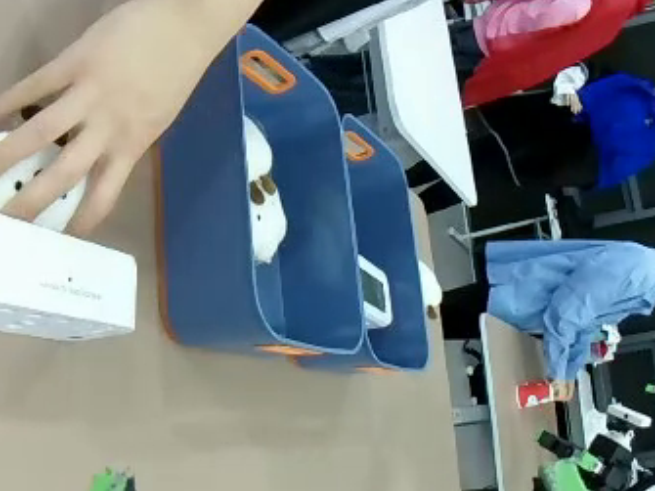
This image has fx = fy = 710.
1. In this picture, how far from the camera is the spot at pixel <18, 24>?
47.3 centimetres
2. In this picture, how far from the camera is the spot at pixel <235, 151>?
54.9 centimetres
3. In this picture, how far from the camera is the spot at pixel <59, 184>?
40.9 centimetres
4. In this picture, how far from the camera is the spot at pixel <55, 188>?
40.7 centimetres
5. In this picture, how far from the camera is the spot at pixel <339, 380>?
83.4 centimetres
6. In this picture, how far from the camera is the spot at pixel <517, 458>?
205.3 centimetres
